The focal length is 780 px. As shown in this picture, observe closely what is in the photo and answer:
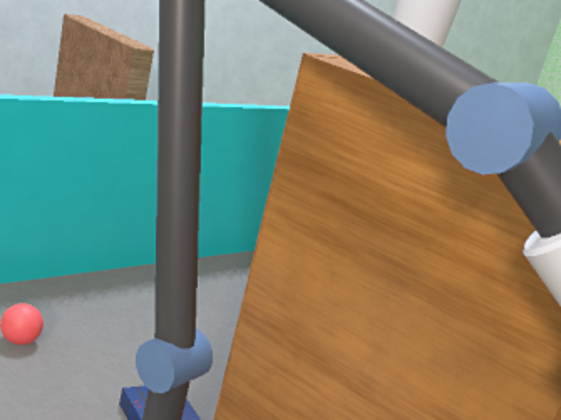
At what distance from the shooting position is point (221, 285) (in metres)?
1.402

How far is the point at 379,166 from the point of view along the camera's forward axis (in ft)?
2.429

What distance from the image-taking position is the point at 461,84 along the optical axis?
19.17 inches

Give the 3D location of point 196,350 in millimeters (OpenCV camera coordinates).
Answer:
(-83, 140, 766)

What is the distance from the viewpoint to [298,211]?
806 millimetres

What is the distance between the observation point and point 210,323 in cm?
125.6

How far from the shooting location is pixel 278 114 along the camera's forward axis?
4.877 ft

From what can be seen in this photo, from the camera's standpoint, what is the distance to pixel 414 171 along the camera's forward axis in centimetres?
71.8

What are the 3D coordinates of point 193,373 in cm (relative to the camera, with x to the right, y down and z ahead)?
(-8.6, 16.3, 76.5)

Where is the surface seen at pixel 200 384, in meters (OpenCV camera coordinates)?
(-0.113, 0.245, 1.083)

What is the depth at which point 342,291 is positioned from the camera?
0.783m

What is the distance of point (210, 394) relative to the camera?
106.5 cm
